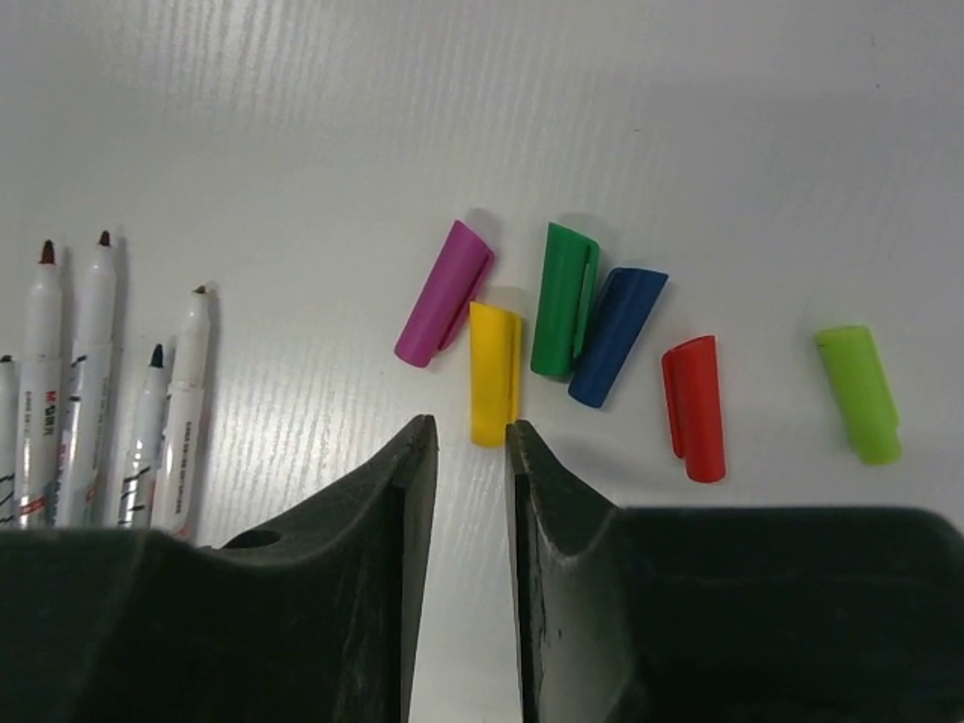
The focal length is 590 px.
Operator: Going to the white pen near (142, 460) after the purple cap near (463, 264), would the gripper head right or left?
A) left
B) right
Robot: A)
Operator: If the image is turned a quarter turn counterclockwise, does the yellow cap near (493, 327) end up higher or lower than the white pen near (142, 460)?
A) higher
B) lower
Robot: A)
